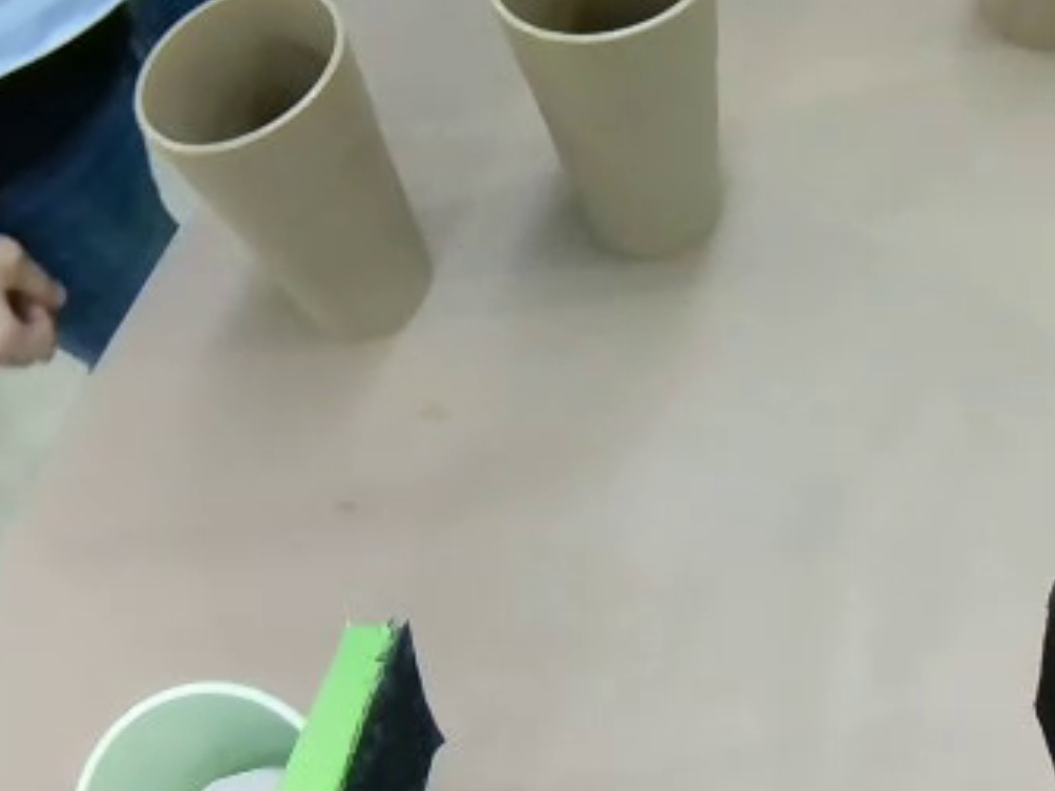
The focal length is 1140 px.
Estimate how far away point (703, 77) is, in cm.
44.5
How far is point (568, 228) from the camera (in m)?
0.56
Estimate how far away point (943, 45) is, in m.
0.58
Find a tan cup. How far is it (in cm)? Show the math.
Position in the image: (281, 178)
Endpoints: (206, 203), (379, 134)
Span in the image = sqrt((379 - 206)^2 + (203 - 134)^2) = 186 px
Real span ≈ 7.5 cm
Distance = focal length * real span / span in the image = 1140 * 7.5 / 186 = 46.0 cm
